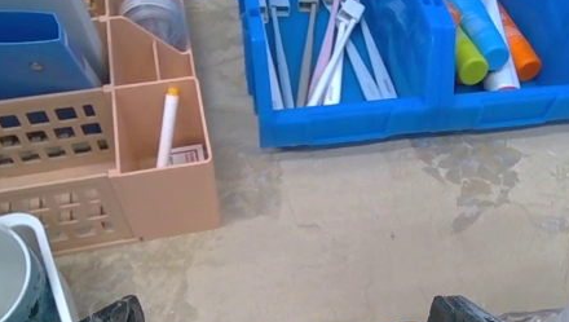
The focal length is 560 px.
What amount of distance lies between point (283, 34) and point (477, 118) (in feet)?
0.728

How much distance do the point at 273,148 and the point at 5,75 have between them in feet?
0.710

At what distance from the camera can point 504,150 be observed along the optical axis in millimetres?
512

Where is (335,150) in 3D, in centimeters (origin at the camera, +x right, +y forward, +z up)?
(4.7, 50.8, 0.9)

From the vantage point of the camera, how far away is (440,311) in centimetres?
13.9

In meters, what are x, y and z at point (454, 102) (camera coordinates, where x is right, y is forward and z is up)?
(0.145, 0.470, 0.049)

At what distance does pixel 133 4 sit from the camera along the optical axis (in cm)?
50.0

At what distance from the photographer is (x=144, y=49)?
495mm

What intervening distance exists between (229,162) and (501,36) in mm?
281

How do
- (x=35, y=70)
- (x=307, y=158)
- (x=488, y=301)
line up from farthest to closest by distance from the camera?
1. (x=307, y=158)
2. (x=488, y=301)
3. (x=35, y=70)

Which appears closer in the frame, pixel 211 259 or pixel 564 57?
pixel 211 259

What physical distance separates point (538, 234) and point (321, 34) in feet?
0.973

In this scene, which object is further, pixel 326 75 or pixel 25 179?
pixel 326 75

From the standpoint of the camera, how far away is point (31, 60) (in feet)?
1.252

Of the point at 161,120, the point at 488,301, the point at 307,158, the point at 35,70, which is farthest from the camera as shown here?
the point at 307,158

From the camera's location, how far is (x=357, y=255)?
0.443 meters

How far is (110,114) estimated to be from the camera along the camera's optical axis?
447mm

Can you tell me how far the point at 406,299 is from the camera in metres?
0.420

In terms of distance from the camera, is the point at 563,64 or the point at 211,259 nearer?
the point at 211,259

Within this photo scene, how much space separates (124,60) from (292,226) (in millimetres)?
196

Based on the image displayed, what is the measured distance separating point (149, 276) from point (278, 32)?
0.286m

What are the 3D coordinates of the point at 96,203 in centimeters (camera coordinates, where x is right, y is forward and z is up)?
(-13.2, 40.0, -3.1)

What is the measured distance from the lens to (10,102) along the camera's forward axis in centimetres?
41.9
